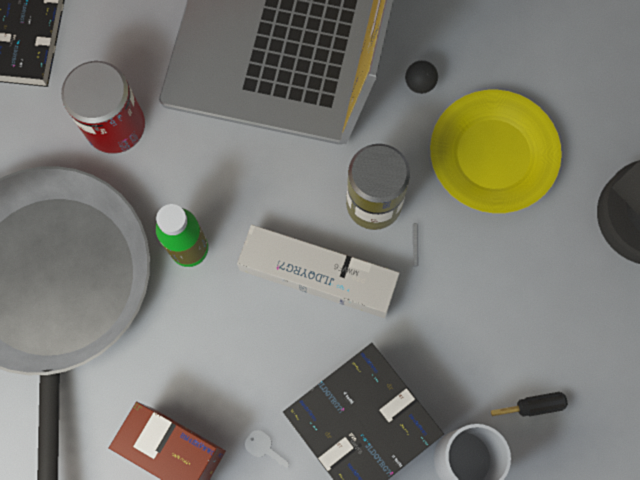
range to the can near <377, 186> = 100.9 centimetres
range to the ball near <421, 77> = 112.9 centimetres
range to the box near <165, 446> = 97.2 centimetres
